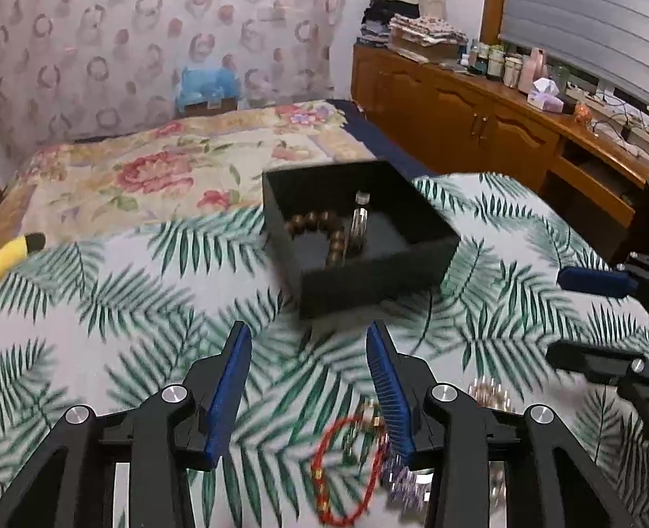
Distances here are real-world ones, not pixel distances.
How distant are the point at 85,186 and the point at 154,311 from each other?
929mm

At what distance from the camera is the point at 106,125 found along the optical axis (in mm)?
1552

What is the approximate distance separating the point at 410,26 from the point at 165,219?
1.56m

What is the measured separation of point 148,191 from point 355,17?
71.27 inches

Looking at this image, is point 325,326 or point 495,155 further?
point 495,155

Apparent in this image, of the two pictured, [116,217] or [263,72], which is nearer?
[116,217]

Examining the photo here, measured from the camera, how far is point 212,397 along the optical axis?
80 mm

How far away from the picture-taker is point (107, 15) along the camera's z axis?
3.755ft

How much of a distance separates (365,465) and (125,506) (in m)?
0.15

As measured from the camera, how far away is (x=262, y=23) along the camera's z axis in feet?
5.18

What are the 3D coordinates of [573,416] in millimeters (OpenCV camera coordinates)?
(198, 123, 193)

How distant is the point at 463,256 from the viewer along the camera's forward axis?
1.034 feet

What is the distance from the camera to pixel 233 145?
1.09m

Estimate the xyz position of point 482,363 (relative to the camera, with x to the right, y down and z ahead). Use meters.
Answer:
(0.121, 0.077, 0.230)

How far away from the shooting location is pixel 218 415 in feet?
0.25

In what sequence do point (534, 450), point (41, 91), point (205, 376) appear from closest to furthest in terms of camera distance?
point (534, 450) < point (205, 376) < point (41, 91)

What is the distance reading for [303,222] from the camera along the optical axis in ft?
1.03

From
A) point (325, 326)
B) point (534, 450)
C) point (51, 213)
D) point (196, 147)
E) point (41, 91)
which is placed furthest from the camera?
point (41, 91)

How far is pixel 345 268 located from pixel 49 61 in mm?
2076

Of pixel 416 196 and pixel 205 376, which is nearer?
pixel 205 376

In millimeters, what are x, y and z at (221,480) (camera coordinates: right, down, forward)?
(-58, 126, 161)

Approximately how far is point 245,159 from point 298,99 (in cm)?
118.5

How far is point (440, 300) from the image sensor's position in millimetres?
273
